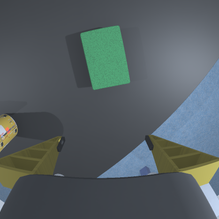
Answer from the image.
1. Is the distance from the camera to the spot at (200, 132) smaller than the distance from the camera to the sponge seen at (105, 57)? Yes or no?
no
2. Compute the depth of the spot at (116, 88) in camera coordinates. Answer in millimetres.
about 243 mm
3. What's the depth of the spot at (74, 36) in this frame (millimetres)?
about 204 mm
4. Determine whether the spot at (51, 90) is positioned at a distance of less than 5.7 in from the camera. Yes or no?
no
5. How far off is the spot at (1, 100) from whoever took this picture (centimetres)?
about 24.3 cm
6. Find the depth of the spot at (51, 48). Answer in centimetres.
about 21.0 cm
